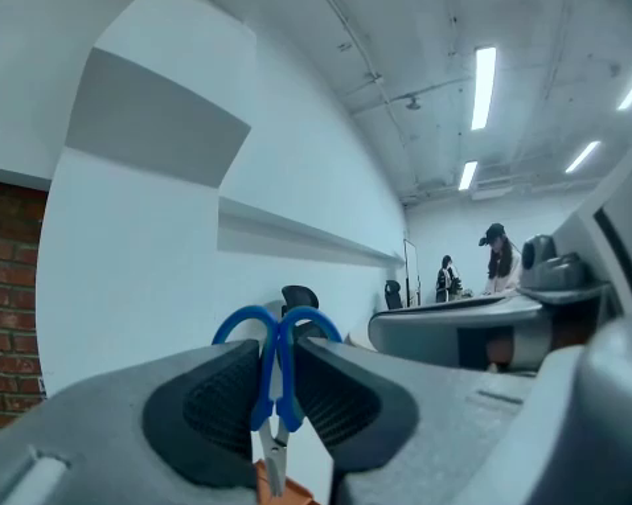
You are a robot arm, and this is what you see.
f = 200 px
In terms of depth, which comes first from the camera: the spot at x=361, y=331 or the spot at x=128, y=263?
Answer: spot at x=128, y=263
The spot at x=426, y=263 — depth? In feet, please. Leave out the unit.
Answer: 14.6
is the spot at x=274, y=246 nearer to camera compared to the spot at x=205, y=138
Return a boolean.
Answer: False
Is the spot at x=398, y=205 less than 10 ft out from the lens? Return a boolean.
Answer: False
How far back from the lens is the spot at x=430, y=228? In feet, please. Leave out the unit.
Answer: 14.9
